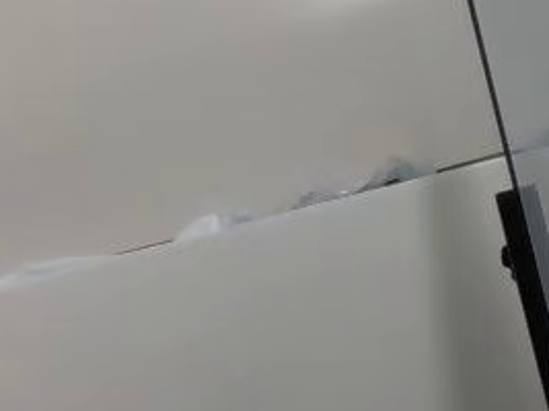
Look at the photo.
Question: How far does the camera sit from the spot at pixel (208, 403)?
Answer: 112 centimetres.

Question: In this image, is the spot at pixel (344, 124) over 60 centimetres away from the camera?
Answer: Yes.

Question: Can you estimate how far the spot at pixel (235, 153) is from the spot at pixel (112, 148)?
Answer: 13 centimetres.

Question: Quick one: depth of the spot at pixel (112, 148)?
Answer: 132 centimetres.

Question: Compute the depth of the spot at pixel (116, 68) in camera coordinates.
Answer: 133 centimetres.

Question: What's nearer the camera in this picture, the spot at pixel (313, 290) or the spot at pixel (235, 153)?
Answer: The spot at pixel (313, 290).

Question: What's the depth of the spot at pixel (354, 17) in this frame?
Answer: 129 centimetres.

